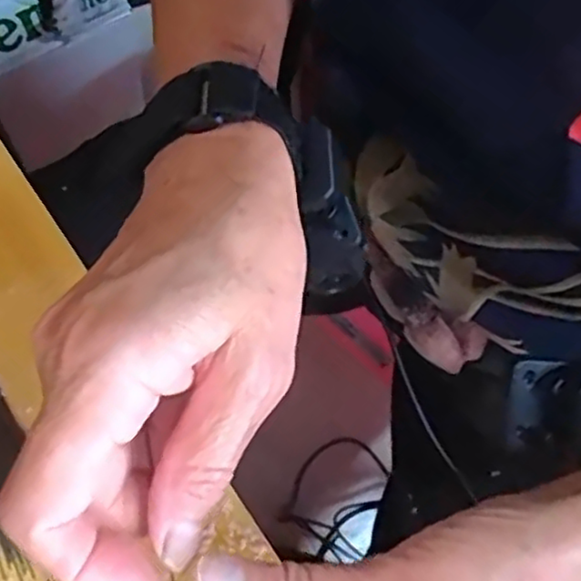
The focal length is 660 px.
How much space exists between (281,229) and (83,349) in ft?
0.222

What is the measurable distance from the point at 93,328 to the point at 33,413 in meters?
0.163

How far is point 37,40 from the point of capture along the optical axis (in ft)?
2.094

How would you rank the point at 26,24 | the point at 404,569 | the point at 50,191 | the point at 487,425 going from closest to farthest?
the point at 404,569 → the point at 50,191 → the point at 487,425 → the point at 26,24

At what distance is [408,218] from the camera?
32.6 cm

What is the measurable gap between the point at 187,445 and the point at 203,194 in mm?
71

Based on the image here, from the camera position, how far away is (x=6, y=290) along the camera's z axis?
1.047ft

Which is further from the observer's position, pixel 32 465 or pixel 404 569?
pixel 404 569

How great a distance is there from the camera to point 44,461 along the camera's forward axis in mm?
159

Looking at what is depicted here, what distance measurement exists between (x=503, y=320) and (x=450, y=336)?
39mm

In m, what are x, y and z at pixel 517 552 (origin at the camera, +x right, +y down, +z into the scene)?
(0.054, 0.064, 0.183)

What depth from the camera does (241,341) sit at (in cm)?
17.8

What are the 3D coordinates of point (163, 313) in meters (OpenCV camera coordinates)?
(-0.033, 0.006, 0.167)

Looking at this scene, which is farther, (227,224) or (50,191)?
(50,191)

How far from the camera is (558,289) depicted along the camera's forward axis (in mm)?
297

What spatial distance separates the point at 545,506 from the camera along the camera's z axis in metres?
0.195

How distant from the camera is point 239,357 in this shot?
178 millimetres

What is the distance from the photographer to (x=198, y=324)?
0.559 feet

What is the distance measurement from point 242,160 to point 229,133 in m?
0.013

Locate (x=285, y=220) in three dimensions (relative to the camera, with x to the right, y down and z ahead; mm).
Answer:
(-3, -21, 197)

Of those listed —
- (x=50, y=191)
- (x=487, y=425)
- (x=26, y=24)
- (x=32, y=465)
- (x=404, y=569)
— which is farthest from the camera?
(x=26, y=24)

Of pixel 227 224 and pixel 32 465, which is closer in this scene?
pixel 32 465

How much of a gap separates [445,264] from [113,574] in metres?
0.214
